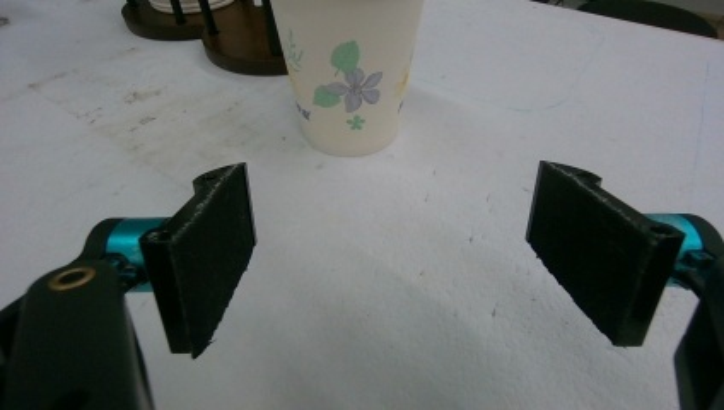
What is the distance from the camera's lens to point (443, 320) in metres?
0.129

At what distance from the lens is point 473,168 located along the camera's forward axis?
18.4cm

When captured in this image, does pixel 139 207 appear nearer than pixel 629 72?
Yes

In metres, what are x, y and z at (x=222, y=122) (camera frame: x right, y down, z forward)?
(-0.079, -0.047, 0.211)

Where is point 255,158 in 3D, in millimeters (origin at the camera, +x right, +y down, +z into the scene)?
(-54, -24, 189)

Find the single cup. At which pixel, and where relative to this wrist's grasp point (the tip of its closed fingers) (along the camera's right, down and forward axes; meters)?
(347, 72), offset (-0.015, -0.062, 0.043)

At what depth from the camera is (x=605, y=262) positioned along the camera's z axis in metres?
0.080

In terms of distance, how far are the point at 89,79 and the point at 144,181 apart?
0.417 ft

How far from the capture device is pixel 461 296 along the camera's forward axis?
0.443 ft

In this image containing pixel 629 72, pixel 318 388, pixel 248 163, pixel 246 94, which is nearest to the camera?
pixel 318 388

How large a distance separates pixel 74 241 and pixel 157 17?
222mm

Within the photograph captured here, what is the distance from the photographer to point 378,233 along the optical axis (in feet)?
0.509

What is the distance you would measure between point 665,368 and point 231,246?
13.8cm

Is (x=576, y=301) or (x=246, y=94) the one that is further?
(x=246, y=94)

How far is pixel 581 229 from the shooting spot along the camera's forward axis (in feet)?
0.286

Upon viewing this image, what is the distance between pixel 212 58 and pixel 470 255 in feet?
0.726

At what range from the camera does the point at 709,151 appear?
19.4cm

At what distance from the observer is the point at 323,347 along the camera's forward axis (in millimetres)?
122
